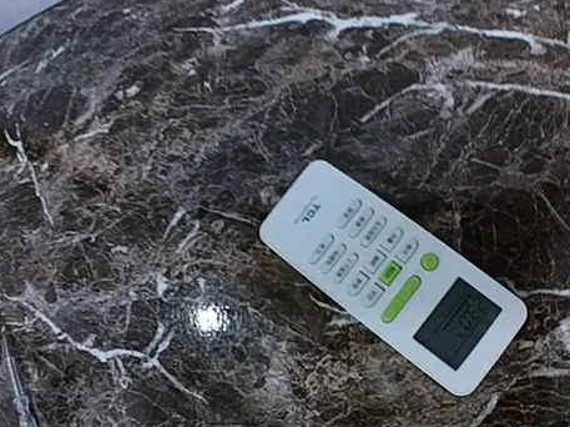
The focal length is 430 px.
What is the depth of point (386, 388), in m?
0.211
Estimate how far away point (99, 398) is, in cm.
24.7
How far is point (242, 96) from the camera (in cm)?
26.7
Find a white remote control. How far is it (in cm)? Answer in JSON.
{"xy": [450, 320], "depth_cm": 19.7}
